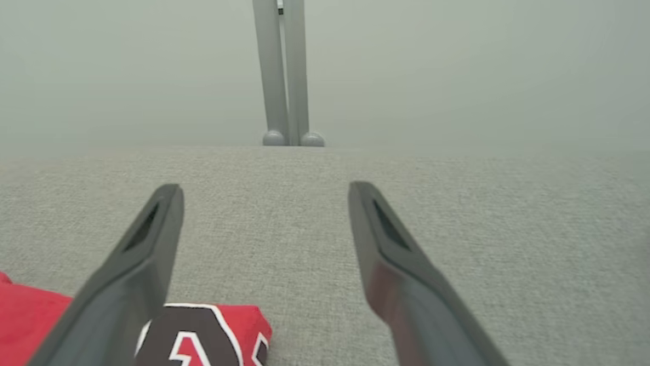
Q1. Tell me the distance from the camera to pixel column 287, row 139. Report lengths in cm. Roughly is fine. Digits only.
A1. 75

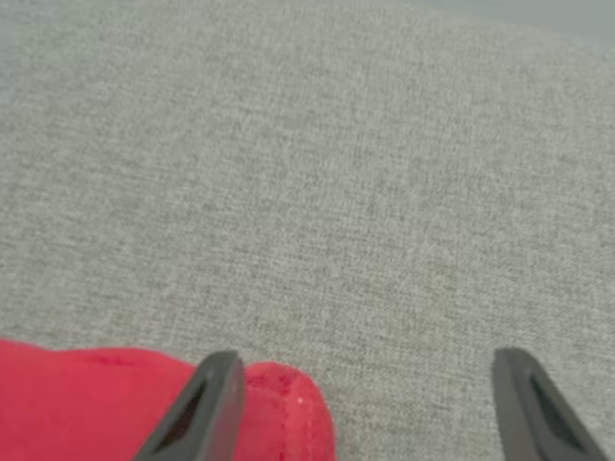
Q2. Tell me the distance from the camera to pixel column 535, row 274. Report lengths in cm. Roughly is fine. Digits only.
A2. 16

